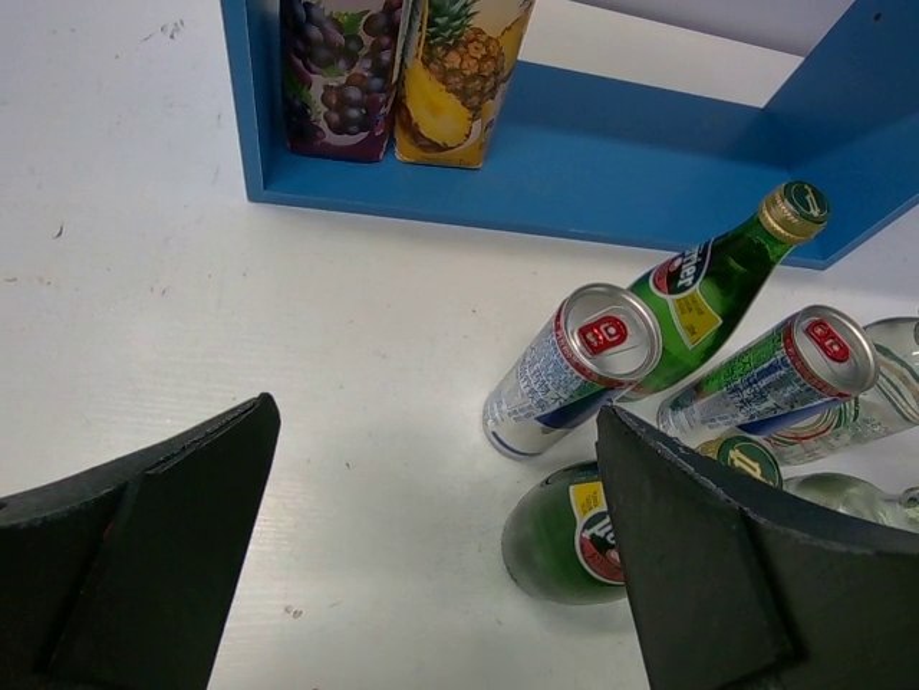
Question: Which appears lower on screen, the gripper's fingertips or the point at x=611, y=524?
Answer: The point at x=611, y=524.

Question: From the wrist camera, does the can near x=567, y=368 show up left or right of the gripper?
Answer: Right.

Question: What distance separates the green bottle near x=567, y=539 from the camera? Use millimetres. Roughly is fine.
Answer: 250 mm.

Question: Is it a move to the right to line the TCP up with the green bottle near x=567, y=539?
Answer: Yes.

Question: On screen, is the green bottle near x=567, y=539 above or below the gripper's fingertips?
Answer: Below.

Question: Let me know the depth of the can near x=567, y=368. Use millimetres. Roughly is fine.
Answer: 260 mm.

